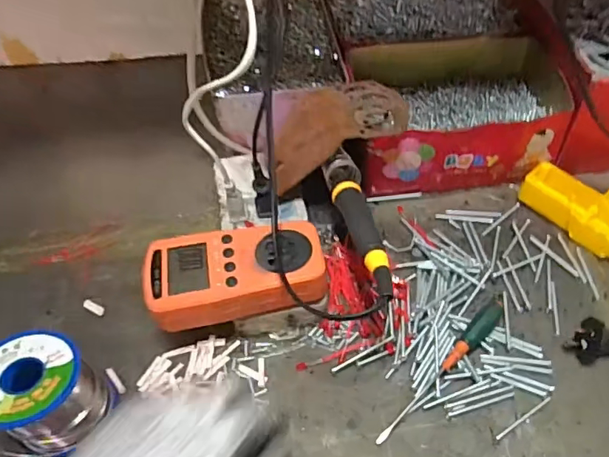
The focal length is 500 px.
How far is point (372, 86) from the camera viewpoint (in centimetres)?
48.8

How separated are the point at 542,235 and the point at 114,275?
0.39 meters

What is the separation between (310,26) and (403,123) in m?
0.23

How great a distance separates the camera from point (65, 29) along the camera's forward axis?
65.8cm

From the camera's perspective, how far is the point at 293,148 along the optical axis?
1.530ft

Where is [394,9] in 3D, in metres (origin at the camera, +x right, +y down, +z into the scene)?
(0.107, -0.247, 0.598)

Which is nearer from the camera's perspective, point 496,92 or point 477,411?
point 477,411

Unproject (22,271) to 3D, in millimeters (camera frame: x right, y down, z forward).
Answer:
(-240, 41, 485)

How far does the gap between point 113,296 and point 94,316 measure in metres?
0.02

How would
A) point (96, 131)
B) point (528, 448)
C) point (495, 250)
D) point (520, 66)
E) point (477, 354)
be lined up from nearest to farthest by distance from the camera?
point (528, 448) < point (477, 354) < point (495, 250) < point (520, 66) < point (96, 131)

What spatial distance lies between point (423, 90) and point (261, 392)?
1.239ft

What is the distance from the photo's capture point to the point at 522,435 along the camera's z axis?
337mm

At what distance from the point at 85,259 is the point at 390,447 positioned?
0.32m

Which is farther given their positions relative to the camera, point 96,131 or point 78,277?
point 96,131

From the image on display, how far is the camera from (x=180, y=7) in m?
0.62

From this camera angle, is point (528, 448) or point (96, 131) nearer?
point (528, 448)

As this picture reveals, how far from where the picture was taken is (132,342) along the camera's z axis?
1.401 ft

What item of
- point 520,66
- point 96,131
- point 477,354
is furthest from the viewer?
point 96,131

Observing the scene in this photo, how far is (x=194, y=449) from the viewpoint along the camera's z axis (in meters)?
0.23

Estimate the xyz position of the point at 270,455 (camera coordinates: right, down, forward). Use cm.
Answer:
(-1.8, 12.4, 26.8)

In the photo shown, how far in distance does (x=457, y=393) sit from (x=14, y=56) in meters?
0.64

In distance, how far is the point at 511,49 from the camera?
545mm

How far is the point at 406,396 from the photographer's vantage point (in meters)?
0.37
